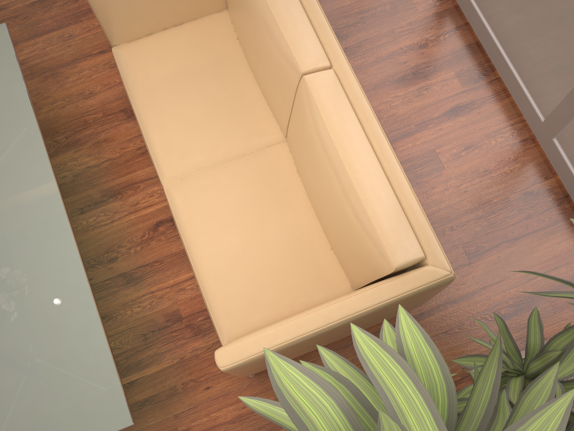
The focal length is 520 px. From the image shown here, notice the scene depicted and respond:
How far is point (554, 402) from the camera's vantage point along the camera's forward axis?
0.54 meters

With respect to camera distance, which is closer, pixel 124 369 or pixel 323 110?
pixel 323 110

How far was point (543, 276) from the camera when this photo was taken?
1.44 metres

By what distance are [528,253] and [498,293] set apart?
258 mm

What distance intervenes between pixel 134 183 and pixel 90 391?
1.21 meters

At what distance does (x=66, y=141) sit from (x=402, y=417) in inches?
104

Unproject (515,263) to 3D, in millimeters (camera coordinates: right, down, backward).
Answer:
(1124, 239, -2569)

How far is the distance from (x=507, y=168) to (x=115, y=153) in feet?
6.75

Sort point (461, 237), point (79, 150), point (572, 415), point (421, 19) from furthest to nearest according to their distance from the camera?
point (421, 19) > point (79, 150) > point (461, 237) > point (572, 415)

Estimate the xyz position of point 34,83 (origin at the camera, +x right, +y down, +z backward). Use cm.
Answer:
(-141, -73, -297)

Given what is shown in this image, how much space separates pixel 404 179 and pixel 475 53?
4.81ft

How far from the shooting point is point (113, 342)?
8.12ft

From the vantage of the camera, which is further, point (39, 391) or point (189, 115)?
point (189, 115)

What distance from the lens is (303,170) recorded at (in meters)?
2.18

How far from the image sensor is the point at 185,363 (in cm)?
244

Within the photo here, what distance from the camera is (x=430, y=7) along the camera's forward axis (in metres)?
3.07

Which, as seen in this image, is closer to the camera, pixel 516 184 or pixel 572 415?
pixel 572 415

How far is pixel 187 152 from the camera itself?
234cm

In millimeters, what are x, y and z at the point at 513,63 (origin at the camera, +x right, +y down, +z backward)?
(1152, -769, -2766)

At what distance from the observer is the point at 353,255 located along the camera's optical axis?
197 centimetres

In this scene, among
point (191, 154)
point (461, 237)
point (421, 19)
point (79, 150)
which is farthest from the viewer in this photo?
point (421, 19)

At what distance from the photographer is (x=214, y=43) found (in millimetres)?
2538

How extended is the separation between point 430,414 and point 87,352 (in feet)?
5.19
